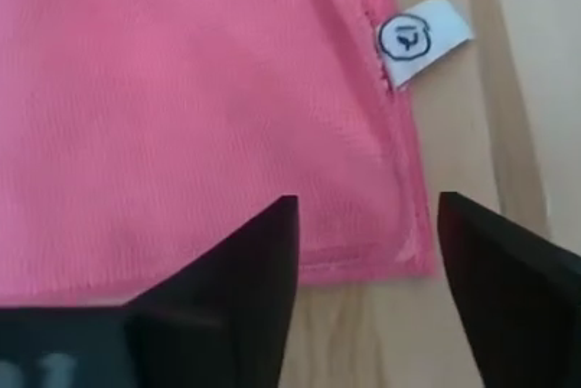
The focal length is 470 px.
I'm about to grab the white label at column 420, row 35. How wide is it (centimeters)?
1.9 cm

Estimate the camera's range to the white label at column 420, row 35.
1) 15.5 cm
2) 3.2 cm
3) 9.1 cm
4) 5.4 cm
1) 15.5 cm

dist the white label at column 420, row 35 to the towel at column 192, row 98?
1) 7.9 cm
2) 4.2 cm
1) 7.9 cm

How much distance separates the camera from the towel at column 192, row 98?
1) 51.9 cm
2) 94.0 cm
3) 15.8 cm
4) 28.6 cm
3) 15.8 cm

